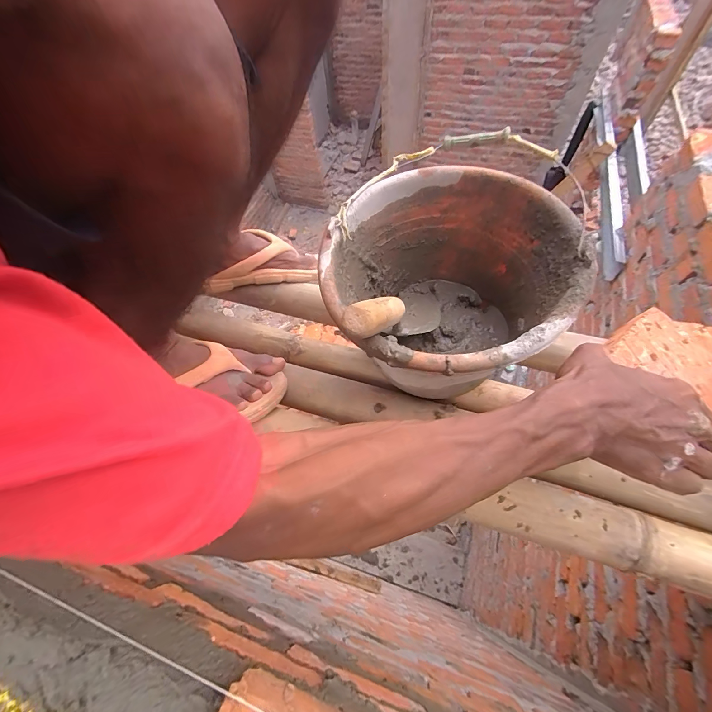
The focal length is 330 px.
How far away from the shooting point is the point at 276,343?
55.2cm

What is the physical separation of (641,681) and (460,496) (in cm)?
74.1

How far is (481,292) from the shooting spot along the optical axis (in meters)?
0.512

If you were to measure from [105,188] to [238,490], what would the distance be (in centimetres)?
15.3

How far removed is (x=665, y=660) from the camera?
552 mm

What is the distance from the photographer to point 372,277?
1.559ft

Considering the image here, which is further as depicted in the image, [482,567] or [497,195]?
[482,567]

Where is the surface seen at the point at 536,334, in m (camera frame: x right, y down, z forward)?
(0.155, -0.019, 0.287)

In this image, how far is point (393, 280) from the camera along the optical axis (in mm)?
520

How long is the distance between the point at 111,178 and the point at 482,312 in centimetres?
45.6

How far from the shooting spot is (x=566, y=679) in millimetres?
790

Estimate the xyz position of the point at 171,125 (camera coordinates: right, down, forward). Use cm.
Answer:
(-7.8, -9.7, 14.0)

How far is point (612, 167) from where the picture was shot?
1.262 meters

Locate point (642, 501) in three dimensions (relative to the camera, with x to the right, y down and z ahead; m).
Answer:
(0.333, 0.169, 0.387)

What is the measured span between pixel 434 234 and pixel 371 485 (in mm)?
394

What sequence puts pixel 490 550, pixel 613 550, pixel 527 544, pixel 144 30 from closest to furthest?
pixel 144 30
pixel 613 550
pixel 527 544
pixel 490 550

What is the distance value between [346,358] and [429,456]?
320 mm

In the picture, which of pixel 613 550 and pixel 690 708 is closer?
pixel 613 550

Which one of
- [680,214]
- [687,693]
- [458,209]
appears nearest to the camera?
[458,209]

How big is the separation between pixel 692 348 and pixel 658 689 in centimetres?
60.8

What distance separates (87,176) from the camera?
146mm

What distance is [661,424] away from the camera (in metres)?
0.244
